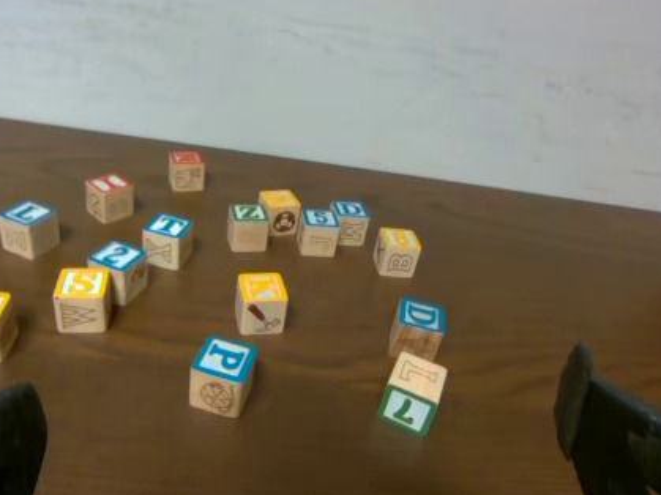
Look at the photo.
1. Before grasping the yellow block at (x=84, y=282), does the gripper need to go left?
yes
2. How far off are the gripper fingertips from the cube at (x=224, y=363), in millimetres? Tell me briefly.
The cube at (x=224, y=363) lies roughly 194 mm from the fingertips.
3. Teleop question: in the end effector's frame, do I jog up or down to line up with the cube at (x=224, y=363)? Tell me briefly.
Go down.
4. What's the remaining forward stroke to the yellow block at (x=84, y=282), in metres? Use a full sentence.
The forward distance from the fingertips along the gripper's axis to the yellow block at (x=84, y=282) is 0.209 m.
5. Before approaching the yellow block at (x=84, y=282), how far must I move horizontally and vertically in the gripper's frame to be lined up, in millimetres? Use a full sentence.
It's 136 mm to the left and 86 mm down in the gripper's frame.
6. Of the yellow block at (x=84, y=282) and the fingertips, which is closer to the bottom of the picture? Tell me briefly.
The fingertips are closer to the bottom edge than the yellow block at (x=84, y=282).
